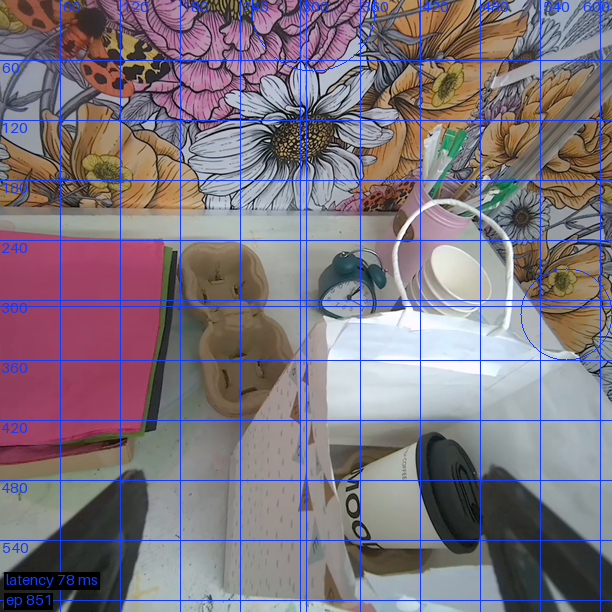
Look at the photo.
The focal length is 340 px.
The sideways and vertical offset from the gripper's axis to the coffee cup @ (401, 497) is 7.5 cm to the right and 18.4 cm down.
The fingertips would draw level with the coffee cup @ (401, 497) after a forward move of 12.5 cm.
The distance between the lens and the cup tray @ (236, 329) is 40.4 cm.
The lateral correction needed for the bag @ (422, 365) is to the right.
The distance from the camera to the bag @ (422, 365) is 25.8 cm.
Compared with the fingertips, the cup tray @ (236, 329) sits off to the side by 8.9 cm to the left.
